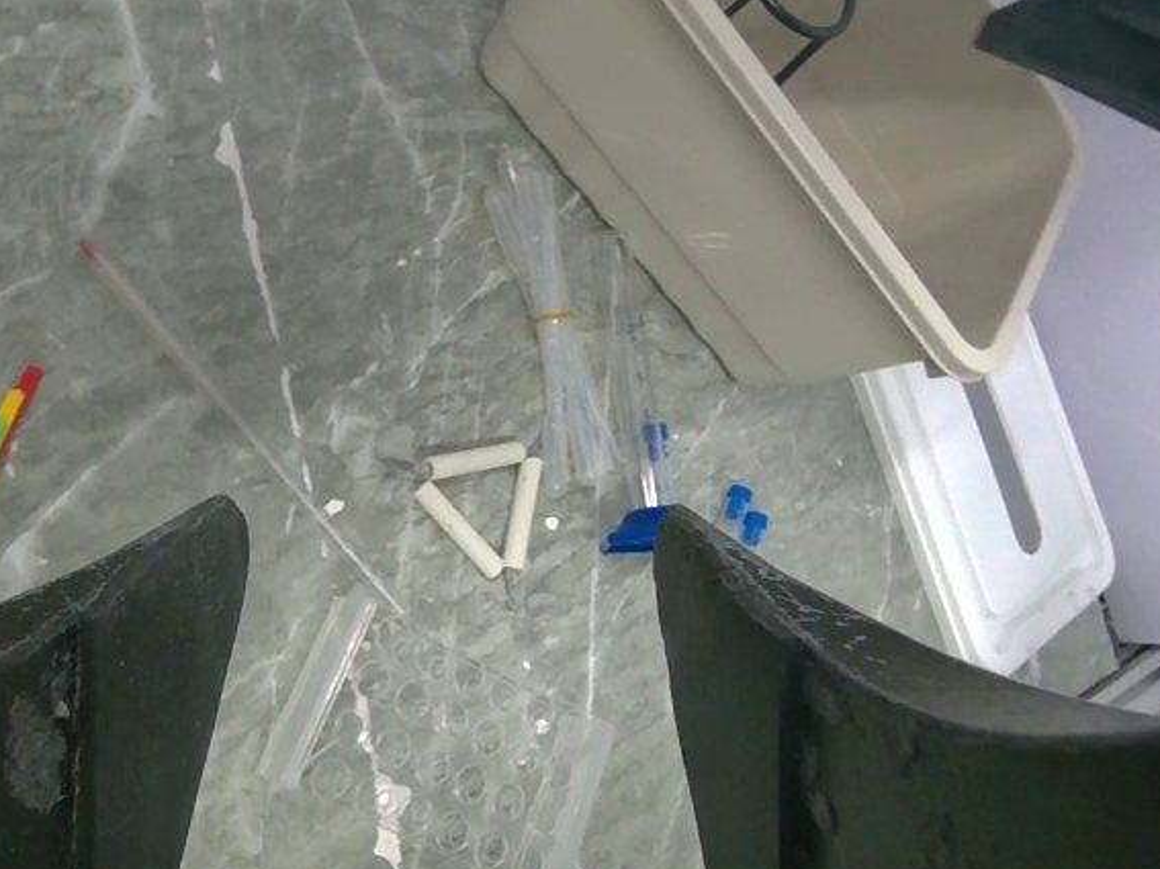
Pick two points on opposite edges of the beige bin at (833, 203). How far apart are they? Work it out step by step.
Actual size ≈ 29.5 cm
Edges: (549, 149), (1075, 149)
Size in pixels = 1075 − 549 = 526 px
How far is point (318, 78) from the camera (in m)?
0.417
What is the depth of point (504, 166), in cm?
45.9
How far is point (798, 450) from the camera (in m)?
0.535
